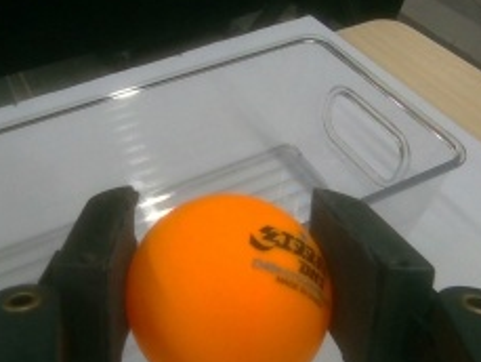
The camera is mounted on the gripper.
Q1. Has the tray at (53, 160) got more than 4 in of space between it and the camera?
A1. Yes

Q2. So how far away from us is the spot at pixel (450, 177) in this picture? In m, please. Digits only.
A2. 0.281

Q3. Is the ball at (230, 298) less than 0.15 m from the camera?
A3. Yes

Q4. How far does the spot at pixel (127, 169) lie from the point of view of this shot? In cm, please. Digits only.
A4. 23.1

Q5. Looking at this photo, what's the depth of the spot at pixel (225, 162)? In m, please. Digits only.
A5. 0.272

